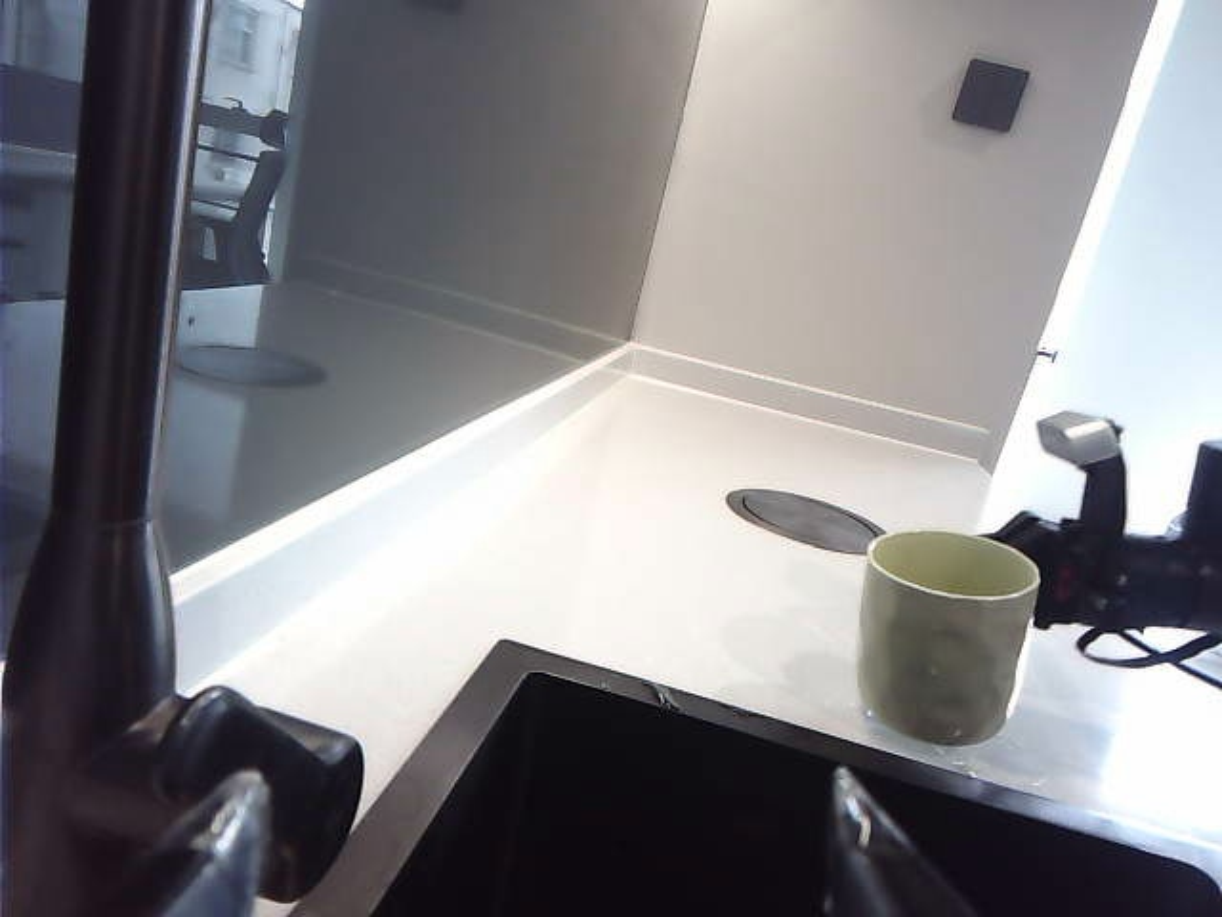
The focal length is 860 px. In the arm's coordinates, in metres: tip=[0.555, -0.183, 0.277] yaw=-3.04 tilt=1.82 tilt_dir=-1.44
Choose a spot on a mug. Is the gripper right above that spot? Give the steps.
Mug: at (946, 637)
Where the gripper would land: below the image
Error right in the image ≈ 0.189 m
Error up in the image ≈ 0.329 m
Image right, in the arm's axes = (cos(yaw), sin(yaw)) = (cos(-3.04), sin(-3.04)) = (-0.995, -0.101)
Image up, in the arm's axes = (-sin(yaw), cos(yaw)) = (0.101, -0.995)
Move = error right × image right + error up × image up = 0.189 × (-0.995, -0.101) + 0.329 × (0.101, -0.995) = (-0.155, -0.346) m
Target = tip + move = (0.555, -0.183) + (-0.155, -0.346) = (0.400, -0.529) m
Length of the move = √((-0.155)² + (-0.346)²) = 0.379 m
Lined up (within 0.02 m)? 0.379 ≥ 0.02, so no
